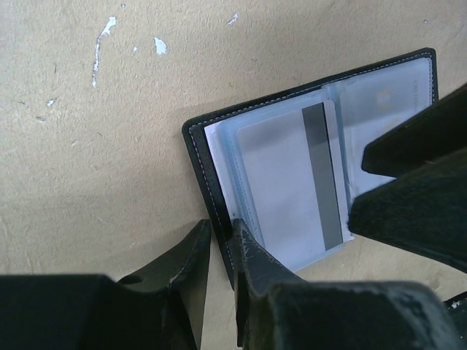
camera-to-card holder @ (276, 158) distance (centimeters) = 14.2
the card holder @ (276, 158) L-R distance from jaws (centimeters) = right by 2.8
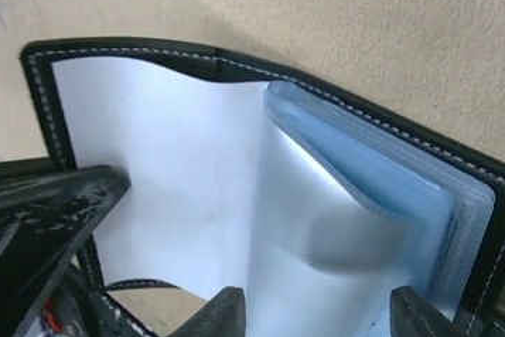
camera-to-half-open card holder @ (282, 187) distance (centimeters) = 16.1
the half-open card holder L-R distance from jaws (centimeters) = left by 1.0
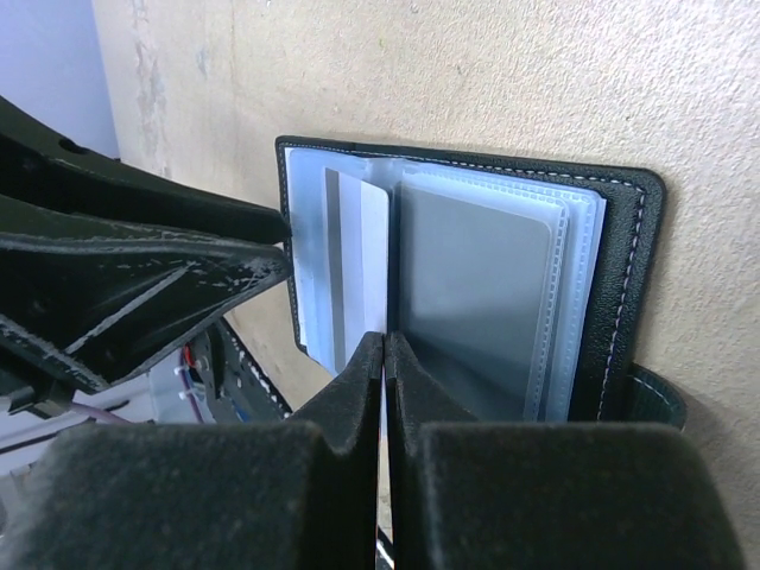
camera-to-card holder @ (632, 190) distance (centimeters) = 9.0
the card holder @ (632, 190) L-R distance from jaws (centimeters) = right by 4.9
